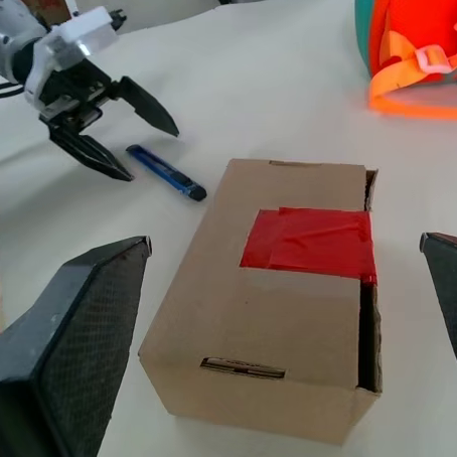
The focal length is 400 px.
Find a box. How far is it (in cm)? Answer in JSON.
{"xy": [270, 350], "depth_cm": 15.3}
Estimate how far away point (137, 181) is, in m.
0.34
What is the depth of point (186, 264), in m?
0.20
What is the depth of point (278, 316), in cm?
16.5
